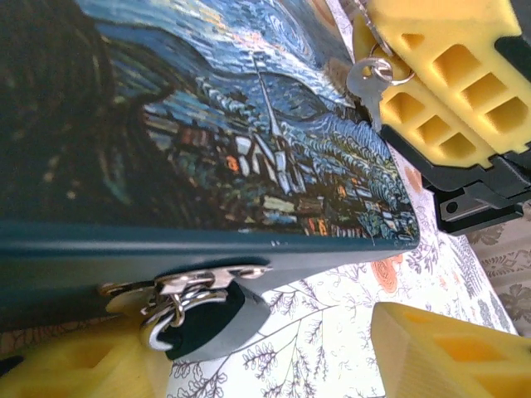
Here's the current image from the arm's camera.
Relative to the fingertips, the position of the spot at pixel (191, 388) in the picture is lower.
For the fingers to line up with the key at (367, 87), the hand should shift 3.1 cm right.
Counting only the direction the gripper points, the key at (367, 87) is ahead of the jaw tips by 4.2 cm.
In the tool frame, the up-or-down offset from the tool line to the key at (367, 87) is 5.9 cm up.
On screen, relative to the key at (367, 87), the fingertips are lower.
